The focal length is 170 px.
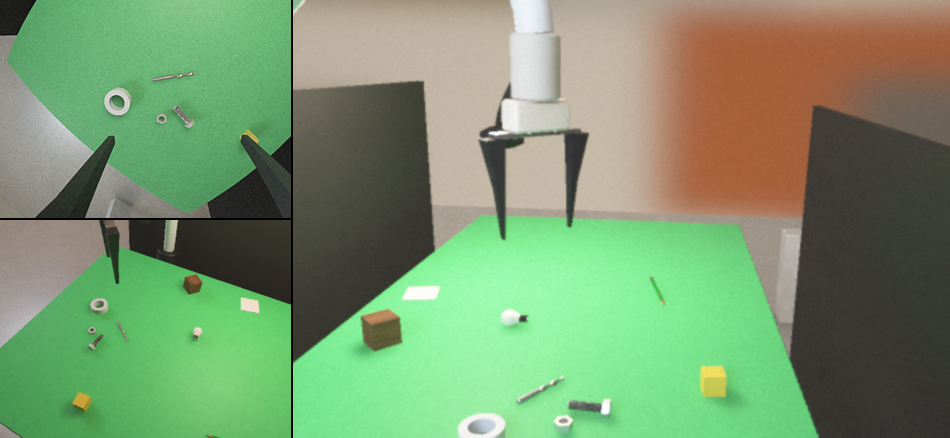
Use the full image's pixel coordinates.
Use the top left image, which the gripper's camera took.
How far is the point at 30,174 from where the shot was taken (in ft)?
5.92

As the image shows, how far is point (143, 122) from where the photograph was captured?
1.147ft

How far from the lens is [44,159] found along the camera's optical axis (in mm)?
1641

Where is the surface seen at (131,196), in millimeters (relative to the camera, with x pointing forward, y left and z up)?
(1657, 173, -960)

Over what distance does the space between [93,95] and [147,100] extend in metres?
0.12

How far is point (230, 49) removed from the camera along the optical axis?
276 mm

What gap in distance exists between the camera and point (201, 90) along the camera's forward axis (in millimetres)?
312

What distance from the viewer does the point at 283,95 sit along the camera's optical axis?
0.949 ft

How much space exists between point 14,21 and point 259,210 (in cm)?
103.6

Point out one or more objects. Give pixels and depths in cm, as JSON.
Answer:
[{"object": "bolt", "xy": [184, 117], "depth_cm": 32.0}, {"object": "nut", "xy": [160, 120], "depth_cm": 33.7}]

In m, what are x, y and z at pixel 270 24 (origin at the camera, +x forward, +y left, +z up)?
(0.242, -0.256, 0.177)

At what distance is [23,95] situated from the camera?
138.3 cm

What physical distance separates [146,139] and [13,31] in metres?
0.59

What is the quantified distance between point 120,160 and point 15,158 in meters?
2.29

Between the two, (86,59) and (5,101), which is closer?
(86,59)

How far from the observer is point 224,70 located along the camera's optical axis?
29.2 centimetres

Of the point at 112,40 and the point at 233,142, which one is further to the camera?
the point at 233,142
